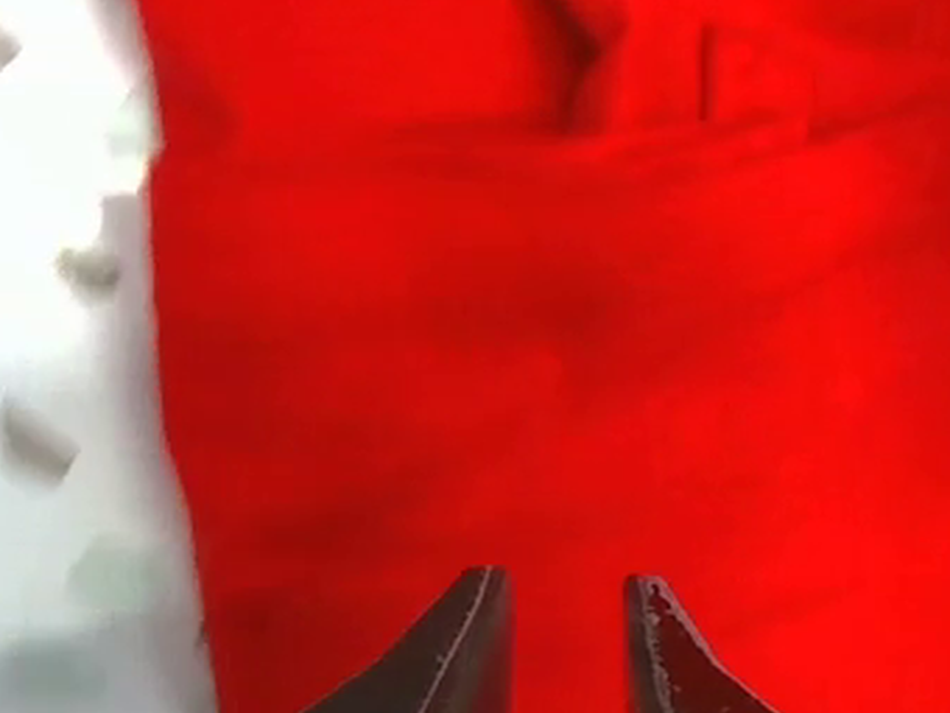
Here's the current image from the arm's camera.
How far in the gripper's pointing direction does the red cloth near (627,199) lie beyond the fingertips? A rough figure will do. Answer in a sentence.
Projected onto the approach axis, the distance from the fingertips to the red cloth near (627,199) comes to 8 cm.
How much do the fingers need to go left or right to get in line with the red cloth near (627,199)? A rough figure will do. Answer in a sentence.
Centering the tool tip on the red cloth near (627,199) calls for a sideways translation of 1 cm to the right.
